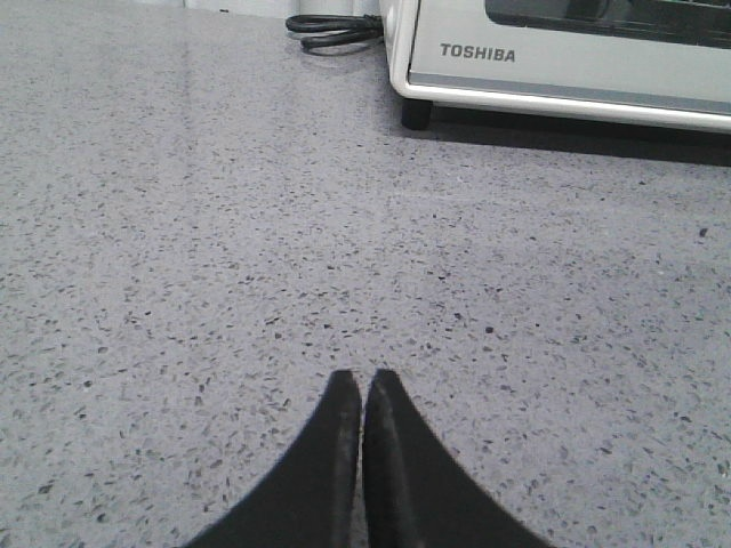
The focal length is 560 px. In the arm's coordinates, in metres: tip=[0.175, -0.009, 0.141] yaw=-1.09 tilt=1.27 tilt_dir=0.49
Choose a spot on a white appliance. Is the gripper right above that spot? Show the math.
White appliance: at (635, 62)
Spot straight below the gripper: (363, 512)
Error right in the picture ≈ 0.142 m
Error up in the picture ≈ 0.222 m
Picture right, in the arm's axes = (cos(yaw), sin(yaw)) = (cos(-1.09), sin(-1.09)) = (0.462, -0.887)
Picture up, in the arm's axes = (-sin(yaw), cos(yaw)) = (0.887, 0.462)
Move = error right · picture right + error up · picture up = 0.142 · (0.462, -0.887) + 0.222 · (0.887, 0.462) = (0.263, -0.023) m
New position = tip + move = (0.175, -0.009) + (0.263, -0.023) = (0.438, -0.032) m
Distance to move = √(0.263² + (-0.023)²) = 0.264 m
Lined up (within 0.02 m)? 0.264 ≥ 0.02, so no
